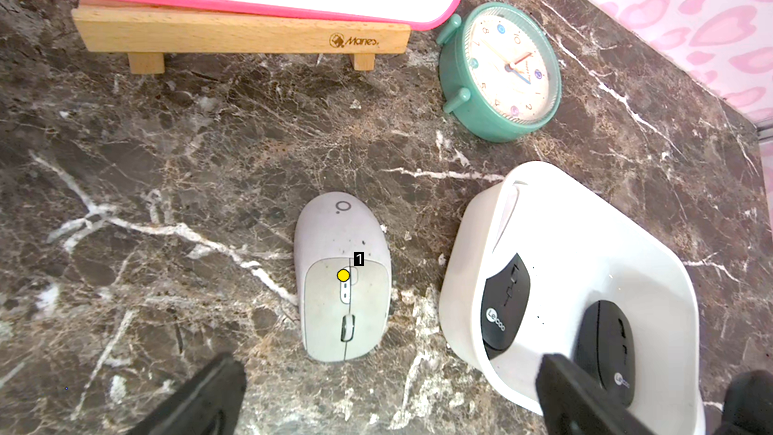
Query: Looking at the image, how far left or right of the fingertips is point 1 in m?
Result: left 0.03
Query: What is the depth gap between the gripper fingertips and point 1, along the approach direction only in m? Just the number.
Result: 0.09
